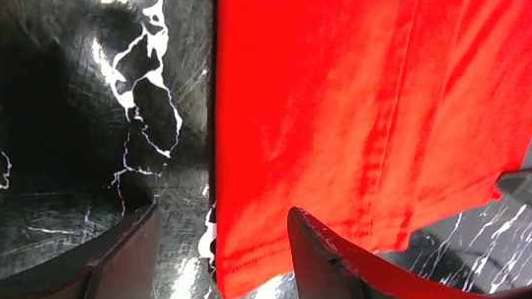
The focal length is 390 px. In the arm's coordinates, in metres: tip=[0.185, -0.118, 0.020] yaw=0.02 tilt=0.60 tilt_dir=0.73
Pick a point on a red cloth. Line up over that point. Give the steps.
Red cloth: pixel (379, 61)
Spot straight below the gripper: (206, 198)
Gap right in the picture ≈ 0.083 m
Gap up in the picture ≈ 0.050 m
Picture right, in the arm's axes = (cos(yaw), sin(yaw)) = (cos(0.02), sin(0.02)) = (1.000, 0.020)
Picture up, in the arm's axes = (-sin(yaw), cos(yaw)) = (-0.020, 1.000)
Move = gap right × picture right + gap up × picture up = 0.083 × (1.000, 0.020) + 0.050 × (-0.020, 1.000) = (0.082, 0.052) m
New position = tip + move = (0.185, -0.118) + (0.082, 0.052) = (0.267, -0.066) m
Length of the move = √(0.082² + 0.052²) = 0.097 m
Lined up to begin with (within 0.02 m)? 0.097 ≥ 0.02, so no
